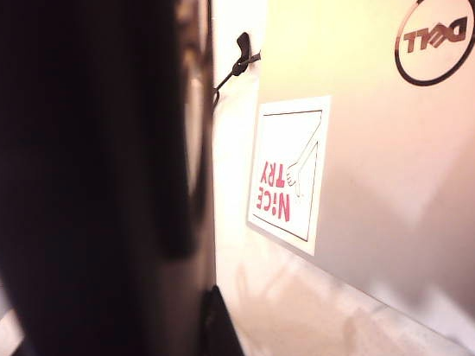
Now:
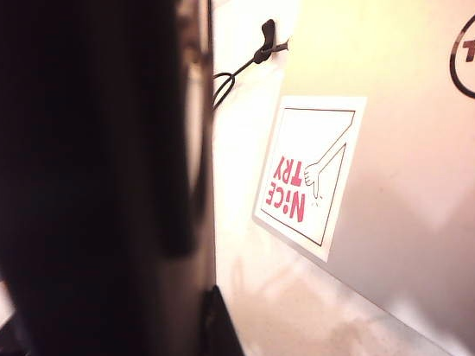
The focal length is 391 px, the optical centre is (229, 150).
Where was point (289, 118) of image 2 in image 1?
[268, 124]
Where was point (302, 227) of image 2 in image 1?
[290, 226]
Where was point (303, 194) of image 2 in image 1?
[287, 195]
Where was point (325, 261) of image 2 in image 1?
[312, 255]
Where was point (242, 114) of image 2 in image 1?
[229, 126]
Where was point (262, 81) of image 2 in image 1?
[242, 92]
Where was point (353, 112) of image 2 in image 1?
[321, 111]
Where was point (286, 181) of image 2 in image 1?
[271, 185]
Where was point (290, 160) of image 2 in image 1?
[273, 163]
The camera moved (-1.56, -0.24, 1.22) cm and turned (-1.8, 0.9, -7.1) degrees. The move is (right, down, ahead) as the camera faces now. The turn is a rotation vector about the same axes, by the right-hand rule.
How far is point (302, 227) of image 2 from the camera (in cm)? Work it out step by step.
Match in image 1: (290, 226)
Lens distortion: small
Without the rotation = (290, 226) rotated by (1.8, -0.9, 7.1) degrees = (274, 220)
Shift in x = 274 - 302 = -28 px
Pixels from centre = 274 - 229 = 45 px
Depth = (focal length * move right - pixels from centre * move ahead) / shift = (391 * (-1.56) - 45 * 1.22) / (-28) = (-609.96 - 54.9) / (-28) = -664.86 / (-28) = 23.7 cm
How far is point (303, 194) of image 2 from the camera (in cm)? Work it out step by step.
Match in image 1: (287, 195)
Lens distortion: small
Without the rotation = (287, 195) rotated by (1.8, -0.9, 7.1) degrees = (275, 189)
Shift in x = 275 - 303 = -28 px
Pixels from centre = 275 - 229 = 46 px
Depth = (focal length * move right - pixels from centre * move ahead) / shift = (391 * (-1.56) - 46 * 1.22) / (-28) = (-609.96 - 56.12) / (-28) = -666.08 / (-28) = 23.8 cm
